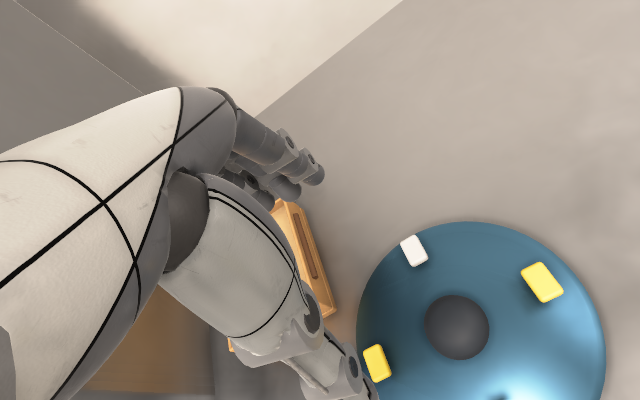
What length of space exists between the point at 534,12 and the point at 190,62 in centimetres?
75.2

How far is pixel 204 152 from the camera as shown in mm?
100

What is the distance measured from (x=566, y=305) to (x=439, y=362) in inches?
4.19

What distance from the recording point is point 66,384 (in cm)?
5.9

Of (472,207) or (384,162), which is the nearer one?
(472,207)

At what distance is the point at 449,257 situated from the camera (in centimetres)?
34.1

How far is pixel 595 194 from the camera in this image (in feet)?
1.06

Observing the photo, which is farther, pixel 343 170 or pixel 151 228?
pixel 343 170

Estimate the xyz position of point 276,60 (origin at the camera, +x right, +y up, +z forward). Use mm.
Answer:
(-114, 366, 969)

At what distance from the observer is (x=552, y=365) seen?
0.27 metres

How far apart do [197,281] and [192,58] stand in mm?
940

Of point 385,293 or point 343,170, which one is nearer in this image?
point 385,293

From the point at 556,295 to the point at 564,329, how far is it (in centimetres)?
2.6

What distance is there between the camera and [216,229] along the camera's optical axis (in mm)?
84

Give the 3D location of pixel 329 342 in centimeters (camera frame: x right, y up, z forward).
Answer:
(0.3, -4.9, 12.7)

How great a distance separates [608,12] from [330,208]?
367mm

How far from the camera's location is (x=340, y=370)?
129 mm

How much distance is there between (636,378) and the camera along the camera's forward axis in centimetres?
26.0

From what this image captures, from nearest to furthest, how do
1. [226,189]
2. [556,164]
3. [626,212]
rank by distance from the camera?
[226,189] → [626,212] → [556,164]

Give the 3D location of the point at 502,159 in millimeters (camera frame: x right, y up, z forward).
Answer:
(188, 42, 381)

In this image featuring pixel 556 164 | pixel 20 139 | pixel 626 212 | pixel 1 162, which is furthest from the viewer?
pixel 20 139

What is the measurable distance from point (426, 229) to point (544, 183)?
11.7 centimetres

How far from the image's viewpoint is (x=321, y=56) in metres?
1.00
